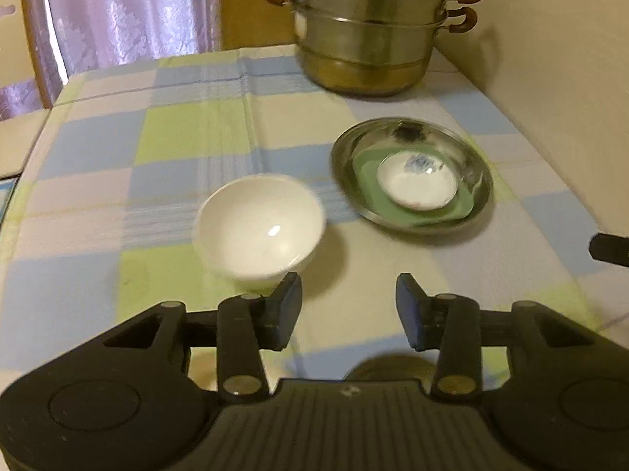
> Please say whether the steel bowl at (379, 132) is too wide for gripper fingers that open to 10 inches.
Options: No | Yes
No
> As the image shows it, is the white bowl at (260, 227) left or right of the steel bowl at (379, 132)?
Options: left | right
left
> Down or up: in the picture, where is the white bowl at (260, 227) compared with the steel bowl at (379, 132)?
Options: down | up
down
